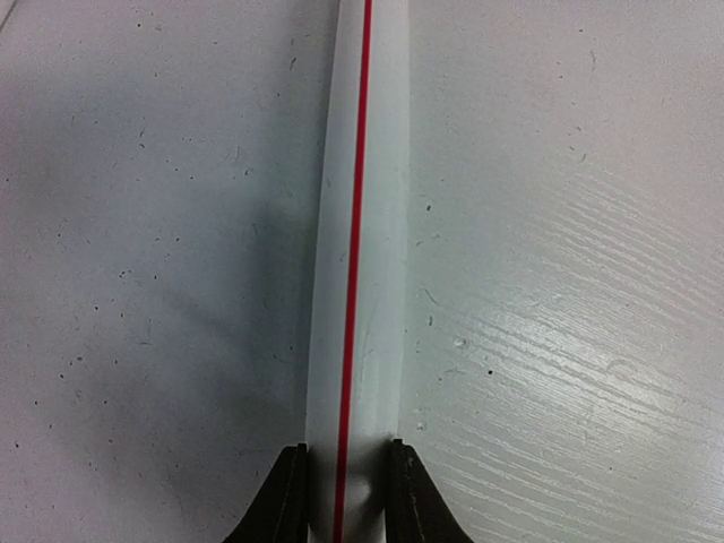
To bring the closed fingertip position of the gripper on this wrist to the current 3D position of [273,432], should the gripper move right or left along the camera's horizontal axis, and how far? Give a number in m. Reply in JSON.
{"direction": "left", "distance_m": 0.026}

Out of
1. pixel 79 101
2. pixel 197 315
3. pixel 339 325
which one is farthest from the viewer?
pixel 79 101

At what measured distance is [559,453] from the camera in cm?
9.6

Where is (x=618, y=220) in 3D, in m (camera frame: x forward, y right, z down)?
(0.104, 0.086, -0.014)

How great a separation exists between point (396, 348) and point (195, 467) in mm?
85

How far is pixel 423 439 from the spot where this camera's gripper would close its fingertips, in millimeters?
24

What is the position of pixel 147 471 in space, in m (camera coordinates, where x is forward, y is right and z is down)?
(0.121, -0.080, 0.081)

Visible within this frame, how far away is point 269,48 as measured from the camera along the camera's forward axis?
0.140 m

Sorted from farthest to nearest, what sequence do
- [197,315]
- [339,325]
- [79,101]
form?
[79,101]
[197,315]
[339,325]

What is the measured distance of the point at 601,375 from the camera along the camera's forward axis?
98 mm

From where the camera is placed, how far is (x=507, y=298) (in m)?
0.108

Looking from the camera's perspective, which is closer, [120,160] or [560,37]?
[560,37]

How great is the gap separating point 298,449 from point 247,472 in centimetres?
4.7

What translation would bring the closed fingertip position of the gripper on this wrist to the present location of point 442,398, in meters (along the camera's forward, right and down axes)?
(0.013, 0.026, -0.012)

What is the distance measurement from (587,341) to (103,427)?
0.600ft

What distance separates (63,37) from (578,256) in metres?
0.320

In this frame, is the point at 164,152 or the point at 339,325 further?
the point at 164,152

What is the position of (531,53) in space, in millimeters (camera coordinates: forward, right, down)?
(118, 67, -78)

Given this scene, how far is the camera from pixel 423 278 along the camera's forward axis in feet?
0.373

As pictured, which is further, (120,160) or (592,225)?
(120,160)

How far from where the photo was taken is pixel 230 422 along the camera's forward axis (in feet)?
0.388

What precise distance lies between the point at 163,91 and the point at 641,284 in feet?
0.665

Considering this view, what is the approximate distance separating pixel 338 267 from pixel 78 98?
0.182m

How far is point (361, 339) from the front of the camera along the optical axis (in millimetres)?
104

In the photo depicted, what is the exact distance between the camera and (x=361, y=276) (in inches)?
4.26

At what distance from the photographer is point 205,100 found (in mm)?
141

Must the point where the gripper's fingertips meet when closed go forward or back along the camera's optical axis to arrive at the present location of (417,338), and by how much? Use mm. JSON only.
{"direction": "forward", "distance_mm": 18}
